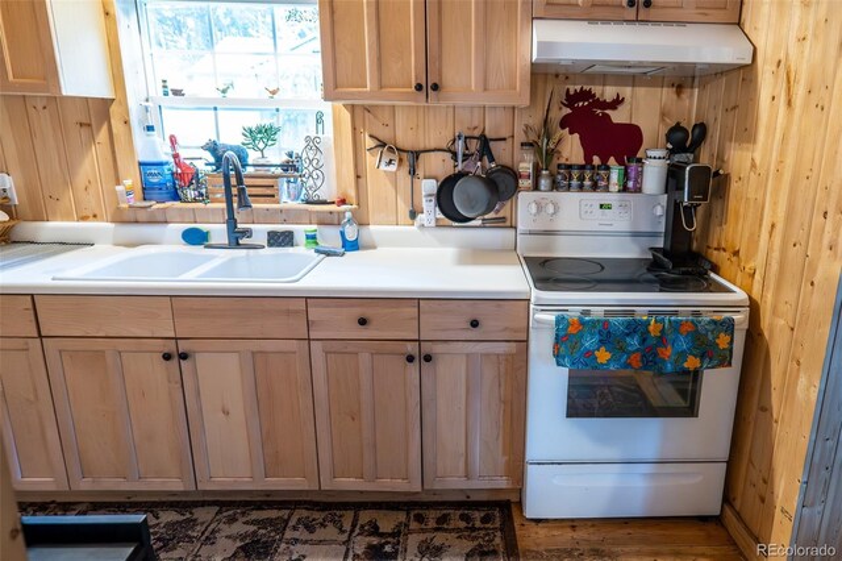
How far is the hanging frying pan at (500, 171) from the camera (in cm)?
217.6
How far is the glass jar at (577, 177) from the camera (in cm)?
219.7
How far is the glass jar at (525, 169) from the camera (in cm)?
219.1
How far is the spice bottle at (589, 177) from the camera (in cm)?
220.3
